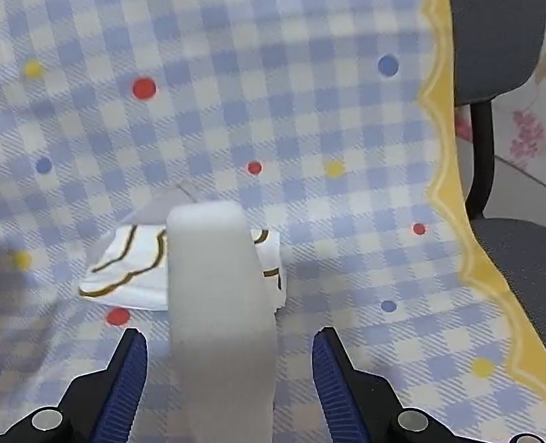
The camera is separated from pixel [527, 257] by 253 millimeters.
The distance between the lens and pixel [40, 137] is 239 millimeters.
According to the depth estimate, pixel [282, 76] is 252 millimeters from the camera.
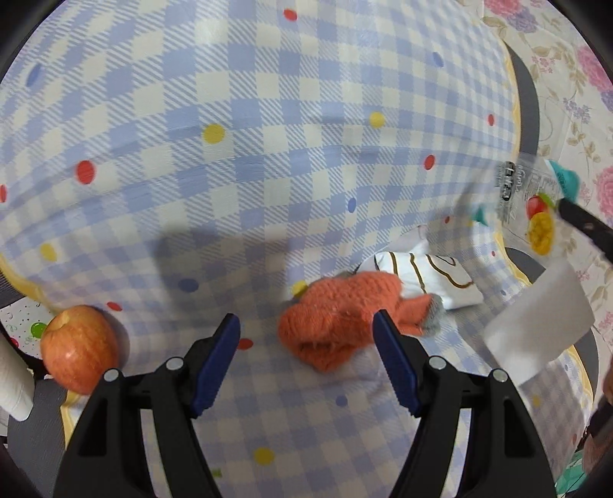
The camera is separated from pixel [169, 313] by 160 millimeters.
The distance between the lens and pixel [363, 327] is 139 millimeters.
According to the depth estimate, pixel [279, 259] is 171 millimeters from the camera.
